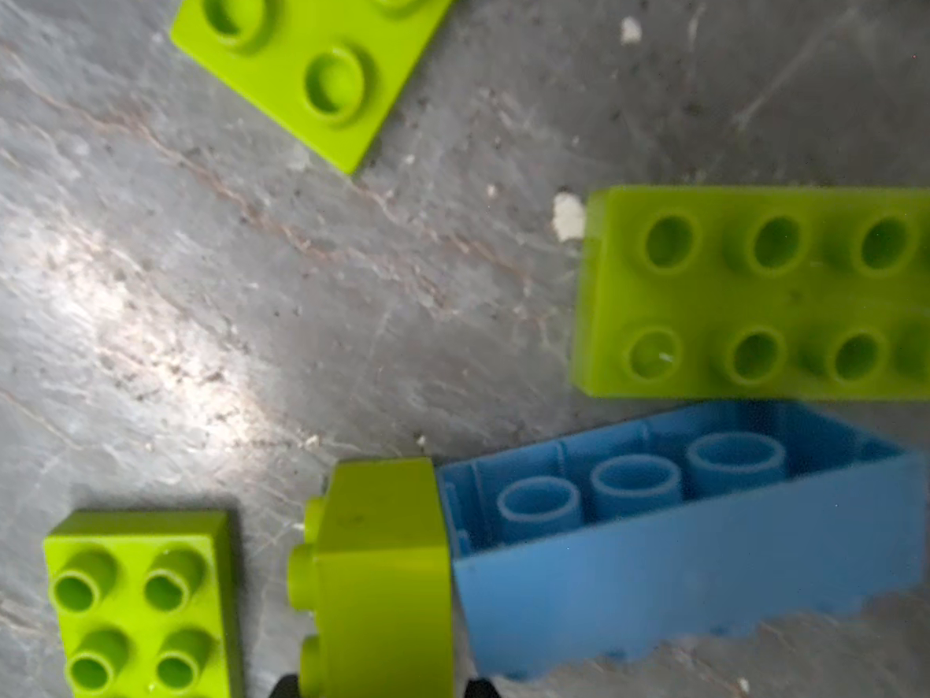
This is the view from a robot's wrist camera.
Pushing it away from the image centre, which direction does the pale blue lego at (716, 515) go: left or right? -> Right
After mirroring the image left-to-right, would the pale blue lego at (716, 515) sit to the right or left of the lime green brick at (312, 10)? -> Left
